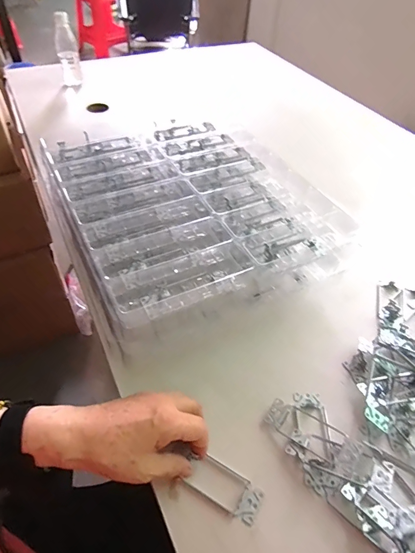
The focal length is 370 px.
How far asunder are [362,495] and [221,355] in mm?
207

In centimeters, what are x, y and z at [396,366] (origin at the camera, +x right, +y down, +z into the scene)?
(24.7, 11.8, 48.5)

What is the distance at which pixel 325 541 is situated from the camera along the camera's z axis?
36.1cm

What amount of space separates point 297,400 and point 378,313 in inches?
7.80

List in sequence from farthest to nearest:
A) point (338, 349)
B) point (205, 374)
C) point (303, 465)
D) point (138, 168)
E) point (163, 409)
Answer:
point (138, 168) > point (338, 349) > point (205, 374) > point (303, 465) > point (163, 409)

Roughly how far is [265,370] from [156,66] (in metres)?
1.169

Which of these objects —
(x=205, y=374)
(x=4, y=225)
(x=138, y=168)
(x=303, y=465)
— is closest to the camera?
(x=303, y=465)

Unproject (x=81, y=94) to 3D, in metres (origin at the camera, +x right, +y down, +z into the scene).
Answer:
(-0.361, -0.519, 1.059)

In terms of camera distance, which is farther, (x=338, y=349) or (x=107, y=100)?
(x=107, y=100)

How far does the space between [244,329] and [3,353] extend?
43.44 inches

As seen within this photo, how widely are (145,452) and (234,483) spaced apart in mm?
116

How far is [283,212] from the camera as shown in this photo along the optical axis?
21.25 inches

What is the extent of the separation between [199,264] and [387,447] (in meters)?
0.305

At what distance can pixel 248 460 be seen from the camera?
1.345 ft

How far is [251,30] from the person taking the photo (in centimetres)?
237.9

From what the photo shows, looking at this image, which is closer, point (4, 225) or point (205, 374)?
point (205, 374)

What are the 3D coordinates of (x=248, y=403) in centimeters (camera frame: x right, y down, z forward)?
(4.9, 15.3, 44.8)

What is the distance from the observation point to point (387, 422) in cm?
42.5

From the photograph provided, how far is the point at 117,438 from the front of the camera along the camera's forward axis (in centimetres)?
33.1

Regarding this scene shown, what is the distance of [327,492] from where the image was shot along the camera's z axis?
38.8 cm

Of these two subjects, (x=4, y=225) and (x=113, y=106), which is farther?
(x=113, y=106)

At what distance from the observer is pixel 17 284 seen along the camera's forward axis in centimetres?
115.6

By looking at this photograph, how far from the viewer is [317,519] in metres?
0.374
